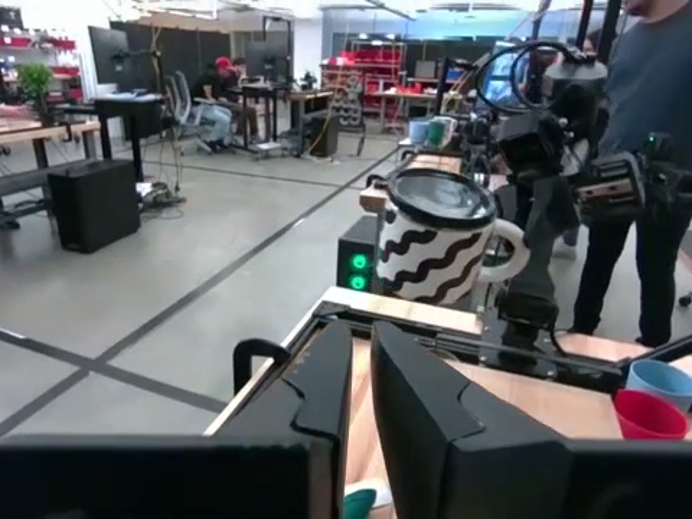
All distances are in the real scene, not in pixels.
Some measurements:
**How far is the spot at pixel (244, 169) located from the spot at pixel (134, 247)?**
248.5 cm.

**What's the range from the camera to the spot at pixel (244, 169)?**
563.1 cm.

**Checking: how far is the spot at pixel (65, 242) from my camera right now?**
326.2 cm.

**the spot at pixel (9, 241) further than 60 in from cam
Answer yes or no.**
Yes.

